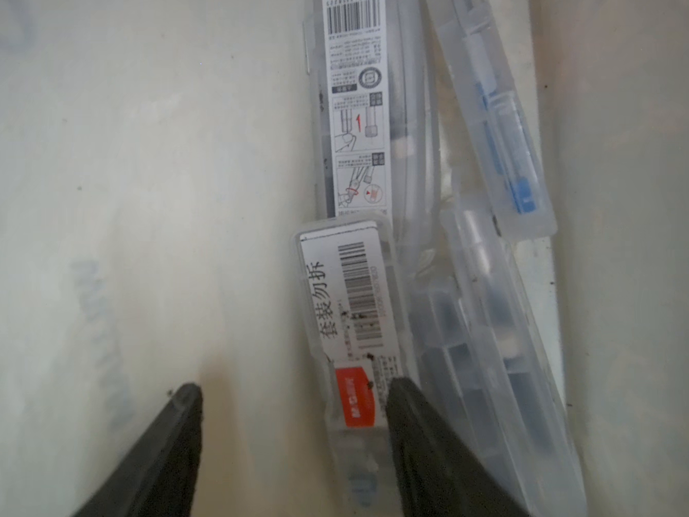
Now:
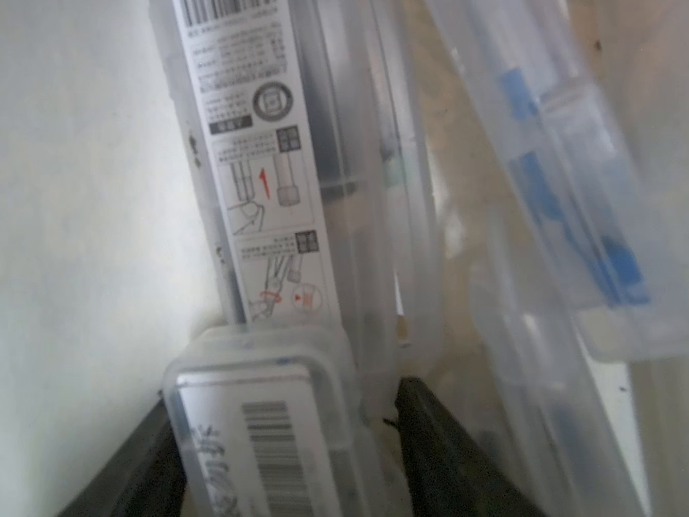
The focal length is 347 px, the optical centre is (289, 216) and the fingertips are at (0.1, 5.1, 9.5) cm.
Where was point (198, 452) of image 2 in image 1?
[309, 278]
